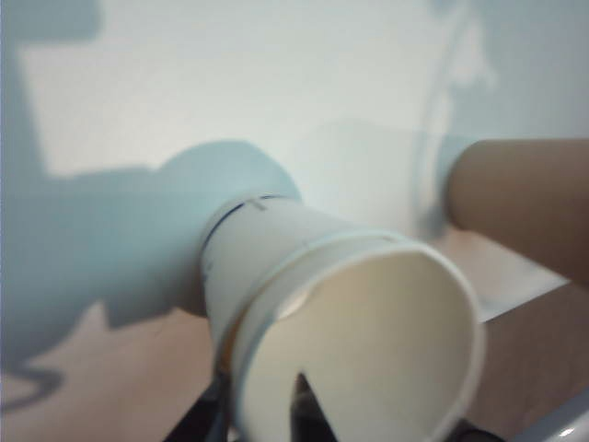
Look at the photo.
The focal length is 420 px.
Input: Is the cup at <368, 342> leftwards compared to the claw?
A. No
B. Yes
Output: A
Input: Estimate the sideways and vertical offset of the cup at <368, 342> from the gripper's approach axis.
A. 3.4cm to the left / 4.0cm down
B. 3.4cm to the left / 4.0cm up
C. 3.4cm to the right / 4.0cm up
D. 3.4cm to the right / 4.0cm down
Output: D
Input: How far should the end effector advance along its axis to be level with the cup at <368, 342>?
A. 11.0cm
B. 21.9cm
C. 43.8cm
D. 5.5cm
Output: D
